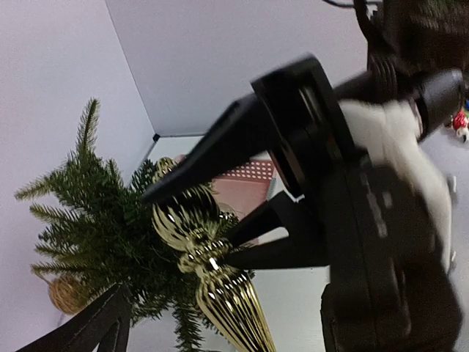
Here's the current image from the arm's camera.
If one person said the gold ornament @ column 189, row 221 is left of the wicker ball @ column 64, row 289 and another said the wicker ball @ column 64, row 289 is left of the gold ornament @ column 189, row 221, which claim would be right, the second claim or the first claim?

The second claim

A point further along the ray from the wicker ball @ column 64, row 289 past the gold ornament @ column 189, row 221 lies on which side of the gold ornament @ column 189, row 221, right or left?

Right

